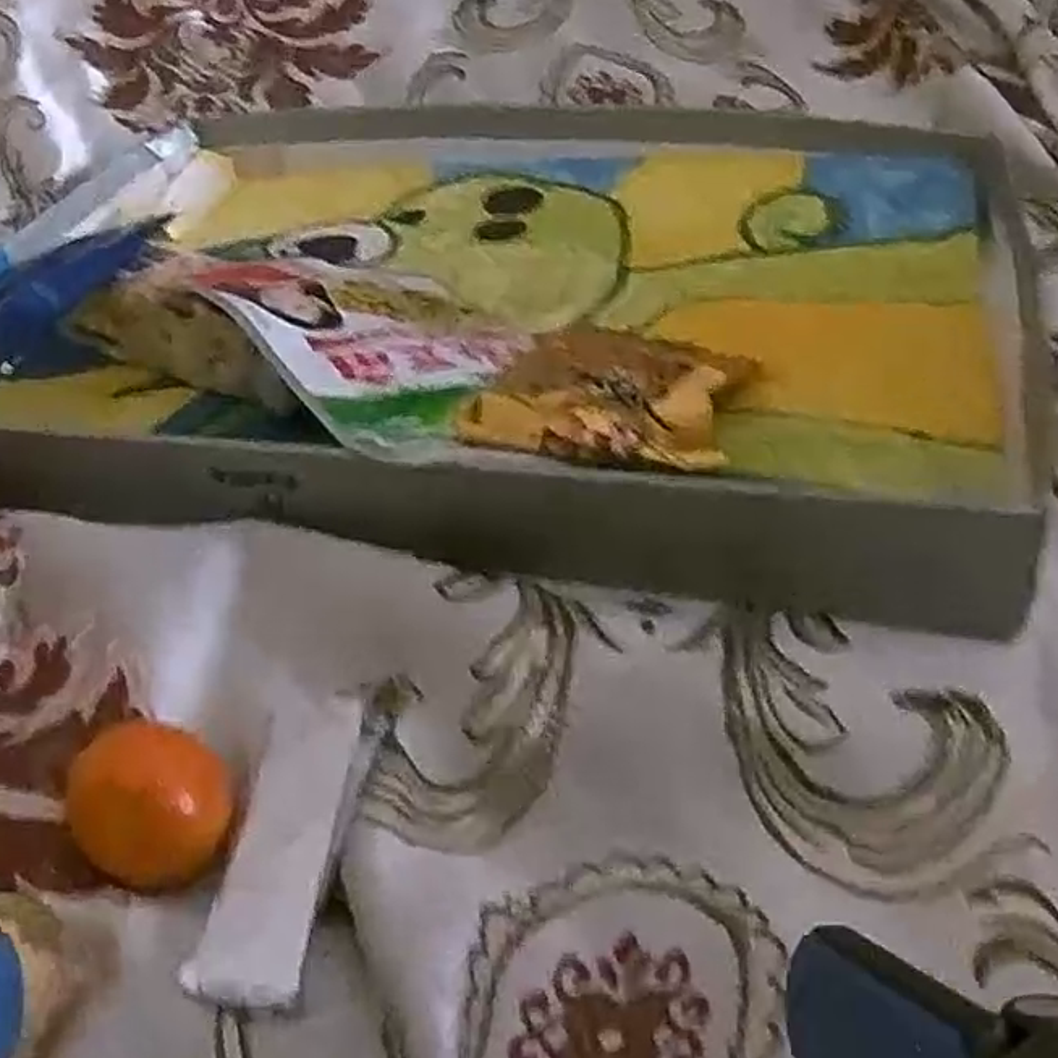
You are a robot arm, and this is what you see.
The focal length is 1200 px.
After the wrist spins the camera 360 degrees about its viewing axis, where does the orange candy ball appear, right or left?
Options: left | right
left
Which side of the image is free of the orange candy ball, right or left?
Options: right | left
right
